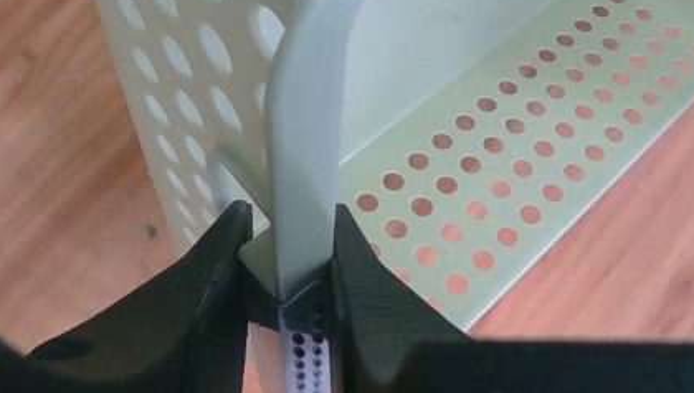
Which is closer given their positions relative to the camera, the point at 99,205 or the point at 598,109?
the point at 99,205

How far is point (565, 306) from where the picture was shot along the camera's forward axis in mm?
473

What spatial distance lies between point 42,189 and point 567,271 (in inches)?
12.96

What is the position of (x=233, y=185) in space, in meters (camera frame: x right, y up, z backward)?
(-0.025, 0.003, -0.154)

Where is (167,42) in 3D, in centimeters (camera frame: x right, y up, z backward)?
(-3.5, 3.0, -13.3)

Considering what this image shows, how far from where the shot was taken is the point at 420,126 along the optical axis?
0.278 meters

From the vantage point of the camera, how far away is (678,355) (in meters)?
0.036

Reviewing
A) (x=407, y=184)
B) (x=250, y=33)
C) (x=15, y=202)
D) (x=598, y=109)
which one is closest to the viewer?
(x=250, y=33)

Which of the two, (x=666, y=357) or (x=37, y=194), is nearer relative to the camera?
(x=666, y=357)

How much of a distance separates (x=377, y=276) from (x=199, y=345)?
3.2 centimetres

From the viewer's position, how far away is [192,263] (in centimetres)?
11.0

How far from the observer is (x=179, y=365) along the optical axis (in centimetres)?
7.2

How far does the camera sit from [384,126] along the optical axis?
0.276m

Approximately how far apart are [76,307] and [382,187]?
4.86 inches

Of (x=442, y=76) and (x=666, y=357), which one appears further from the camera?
(x=442, y=76)

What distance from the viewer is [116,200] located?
0.852 ft

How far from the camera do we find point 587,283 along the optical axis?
1.563 feet

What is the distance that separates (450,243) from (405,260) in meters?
0.017

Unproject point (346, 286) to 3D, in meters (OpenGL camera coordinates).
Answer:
(0.000, -0.012, -0.100)

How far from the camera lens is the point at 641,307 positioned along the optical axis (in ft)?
1.754

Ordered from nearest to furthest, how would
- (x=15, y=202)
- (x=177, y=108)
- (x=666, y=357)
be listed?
(x=666, y=357)
(x=177, y=108)
(x=15, y=202)

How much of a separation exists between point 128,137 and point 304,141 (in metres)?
0.171

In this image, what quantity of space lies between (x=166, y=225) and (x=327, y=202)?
0.178 meters
